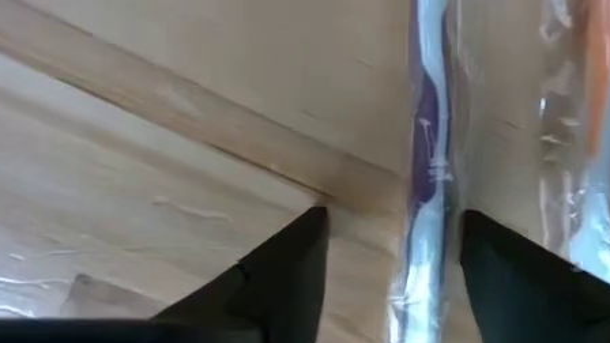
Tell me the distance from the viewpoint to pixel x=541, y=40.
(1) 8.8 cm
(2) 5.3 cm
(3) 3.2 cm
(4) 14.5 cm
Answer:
(1) 8.8 cm
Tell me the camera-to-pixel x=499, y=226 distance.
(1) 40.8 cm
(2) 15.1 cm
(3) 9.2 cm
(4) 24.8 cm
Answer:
(3) 9.2 cm
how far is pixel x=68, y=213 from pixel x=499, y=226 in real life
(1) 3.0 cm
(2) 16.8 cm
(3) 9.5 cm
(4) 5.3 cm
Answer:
(3) 9.5 cm
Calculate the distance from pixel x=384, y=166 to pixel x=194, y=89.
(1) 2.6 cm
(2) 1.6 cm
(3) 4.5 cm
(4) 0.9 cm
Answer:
(3) 4.5 cm
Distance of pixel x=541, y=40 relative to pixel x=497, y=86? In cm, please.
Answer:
1.3 cm
